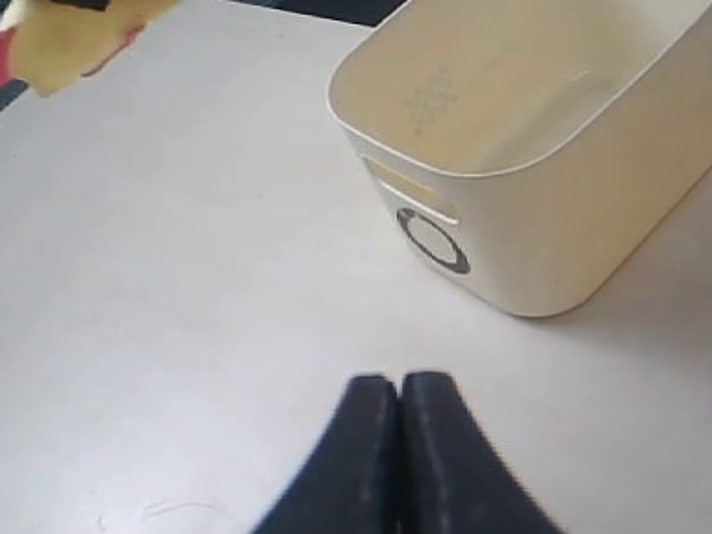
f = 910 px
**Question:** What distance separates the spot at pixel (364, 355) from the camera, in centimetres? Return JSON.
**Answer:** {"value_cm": 61.1}

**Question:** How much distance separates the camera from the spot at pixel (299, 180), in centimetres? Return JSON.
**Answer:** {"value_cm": 75.2}

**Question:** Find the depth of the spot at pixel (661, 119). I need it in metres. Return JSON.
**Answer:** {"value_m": 0.518}

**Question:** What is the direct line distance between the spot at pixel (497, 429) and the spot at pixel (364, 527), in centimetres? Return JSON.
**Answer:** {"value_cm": 47.2}

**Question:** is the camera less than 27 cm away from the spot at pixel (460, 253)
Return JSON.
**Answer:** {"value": false}

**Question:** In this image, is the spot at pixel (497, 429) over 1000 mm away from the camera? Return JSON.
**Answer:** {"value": false}

